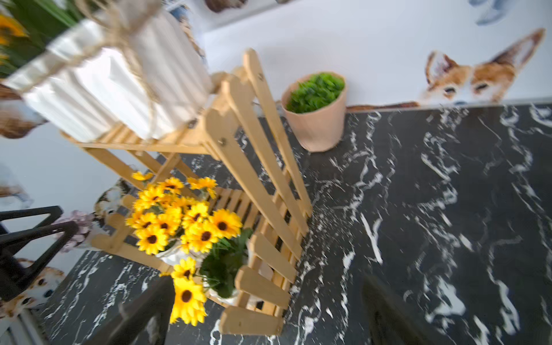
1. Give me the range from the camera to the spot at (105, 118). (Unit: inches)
9.4
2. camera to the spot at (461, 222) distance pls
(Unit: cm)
28.8
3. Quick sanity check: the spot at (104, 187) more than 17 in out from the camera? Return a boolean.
True
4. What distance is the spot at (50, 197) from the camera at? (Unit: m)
0.569
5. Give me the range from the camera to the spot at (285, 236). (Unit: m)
0.281
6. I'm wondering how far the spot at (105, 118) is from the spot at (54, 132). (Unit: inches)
21.0
